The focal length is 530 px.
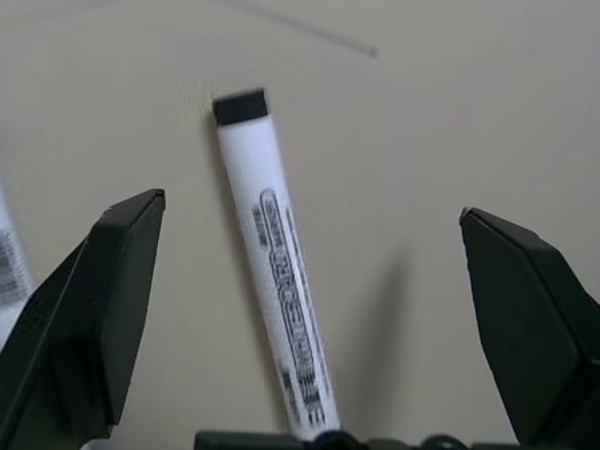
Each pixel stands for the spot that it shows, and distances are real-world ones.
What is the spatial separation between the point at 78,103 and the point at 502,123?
127 mm

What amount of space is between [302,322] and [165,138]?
0.220 feet

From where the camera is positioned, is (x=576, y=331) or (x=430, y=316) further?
(x=430, y=316)

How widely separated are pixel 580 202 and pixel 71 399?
16.2cm

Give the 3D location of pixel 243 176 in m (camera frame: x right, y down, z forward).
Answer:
(-0.015, -0.013, 0.136)

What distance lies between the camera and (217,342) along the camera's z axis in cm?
16.4

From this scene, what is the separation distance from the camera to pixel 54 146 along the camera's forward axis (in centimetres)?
14.3

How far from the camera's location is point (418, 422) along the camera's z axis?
18.3 cm

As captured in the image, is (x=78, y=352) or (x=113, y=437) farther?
(x=113, y=437)

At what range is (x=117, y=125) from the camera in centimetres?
14.5

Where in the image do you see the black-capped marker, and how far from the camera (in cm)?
(280, 269), 15.1 cm

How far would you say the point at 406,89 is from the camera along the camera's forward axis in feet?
0.518

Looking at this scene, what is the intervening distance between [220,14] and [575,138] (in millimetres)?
117

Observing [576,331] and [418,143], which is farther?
[418,143]

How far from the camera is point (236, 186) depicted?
5.48 inches

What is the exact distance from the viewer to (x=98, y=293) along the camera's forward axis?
8.2 cm

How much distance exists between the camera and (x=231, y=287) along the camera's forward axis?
0.529 ft

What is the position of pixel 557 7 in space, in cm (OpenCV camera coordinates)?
(7.8, -6.6, 16.1)
